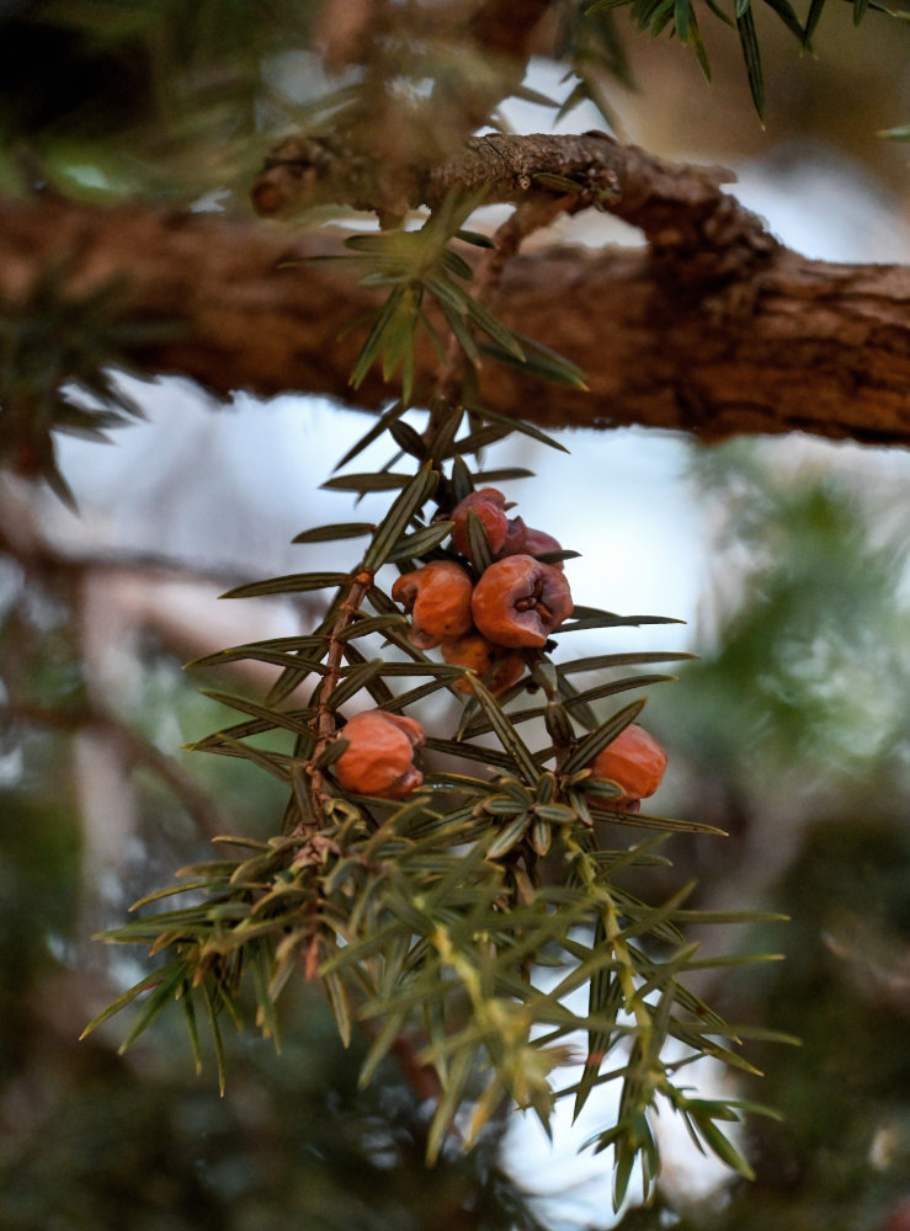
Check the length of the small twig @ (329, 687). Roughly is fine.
0.03 m

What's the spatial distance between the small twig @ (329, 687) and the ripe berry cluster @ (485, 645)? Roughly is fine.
0.02 m

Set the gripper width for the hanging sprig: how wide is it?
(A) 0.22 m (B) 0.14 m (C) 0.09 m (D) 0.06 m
(D)

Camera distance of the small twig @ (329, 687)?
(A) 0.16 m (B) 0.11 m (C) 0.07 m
(A)

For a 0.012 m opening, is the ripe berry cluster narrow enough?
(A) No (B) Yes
(A)

